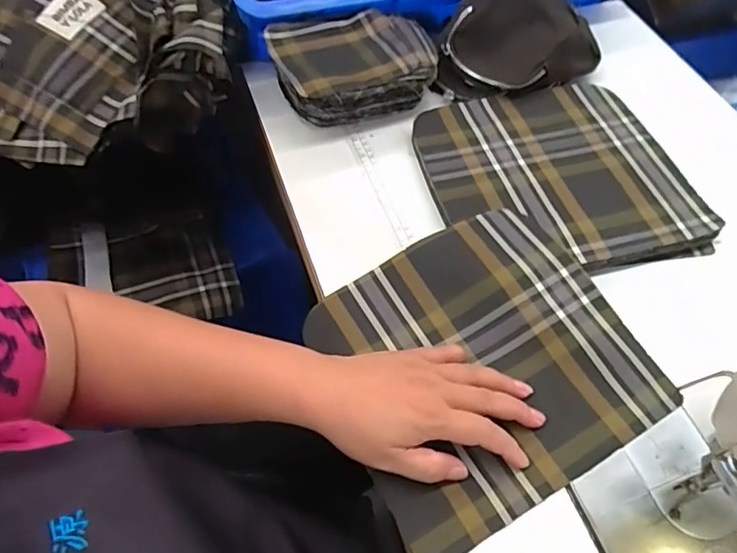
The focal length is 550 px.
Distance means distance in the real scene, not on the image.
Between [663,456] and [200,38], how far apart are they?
21.77 inches

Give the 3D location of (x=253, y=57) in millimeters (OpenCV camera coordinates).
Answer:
(-138, -264, 661)

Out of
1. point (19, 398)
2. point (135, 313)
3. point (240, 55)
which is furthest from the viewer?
point (240, 55)

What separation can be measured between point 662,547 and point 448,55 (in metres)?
0.523

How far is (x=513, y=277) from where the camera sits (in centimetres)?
47.7

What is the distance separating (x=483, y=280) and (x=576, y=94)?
0.297m

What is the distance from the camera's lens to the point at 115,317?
40.8 centimetres

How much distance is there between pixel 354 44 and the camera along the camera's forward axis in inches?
24.09

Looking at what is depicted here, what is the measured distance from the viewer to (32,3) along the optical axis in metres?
0.587

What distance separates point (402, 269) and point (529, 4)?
374 mm

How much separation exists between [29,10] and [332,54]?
1.057 feet

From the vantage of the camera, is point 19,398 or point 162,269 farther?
point 162,269

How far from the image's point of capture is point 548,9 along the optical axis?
2.066 feet

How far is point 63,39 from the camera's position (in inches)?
22.90

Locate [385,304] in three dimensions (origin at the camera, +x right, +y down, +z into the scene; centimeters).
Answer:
(1.5, 2.5, 48.2)

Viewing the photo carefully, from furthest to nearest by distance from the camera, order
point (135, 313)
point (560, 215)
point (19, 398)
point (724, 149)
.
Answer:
point (724, 149) → point (560, 215) → point (135, 313) → point (19, 398)

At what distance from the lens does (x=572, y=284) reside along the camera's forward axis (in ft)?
1.567

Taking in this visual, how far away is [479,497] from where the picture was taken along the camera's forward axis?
39.0 centimetres

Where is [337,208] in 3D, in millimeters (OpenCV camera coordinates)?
(-35, -76, 610)

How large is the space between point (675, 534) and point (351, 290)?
30.6 cm

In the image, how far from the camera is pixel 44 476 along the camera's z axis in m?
0.258

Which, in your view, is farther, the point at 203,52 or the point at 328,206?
the point at 328,206

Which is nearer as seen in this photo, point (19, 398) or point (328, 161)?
point (19, 398)
